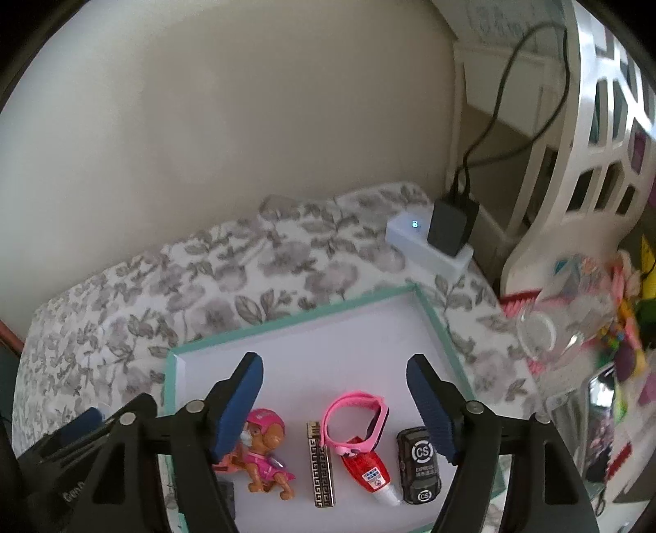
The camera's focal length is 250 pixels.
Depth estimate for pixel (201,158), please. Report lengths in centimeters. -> around 34.2cm
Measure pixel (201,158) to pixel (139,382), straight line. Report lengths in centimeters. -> around 36.1cm
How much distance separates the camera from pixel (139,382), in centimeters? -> around 24.6cm
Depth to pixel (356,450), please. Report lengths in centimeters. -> around 16.0cm
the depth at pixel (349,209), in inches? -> around 15.2in
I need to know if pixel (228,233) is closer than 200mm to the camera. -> no
